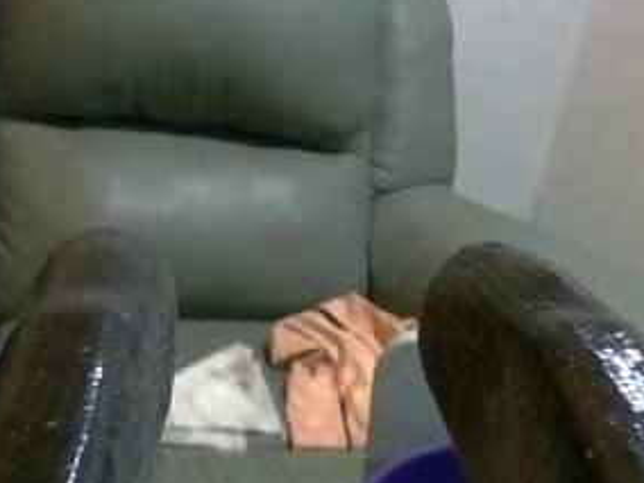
Input: Using depth, how far is point [53, 302] from point [599, 325], in inches? No need to be exact.
Output: Around 2 in.
Input: Compute the depth of point [481, 343] in camera coordinates. Give it in inches. No need to be exact.
Output: About 3 in.
Input: depth from camera for point [53, 302]
Give it in inches. No need to be exact.
Output: About 3 in from the camera.
Input: From the camera's point of view, is point [275, 361] more than 20 in away? Write 1 for yes and 0 for no.
Output: 1
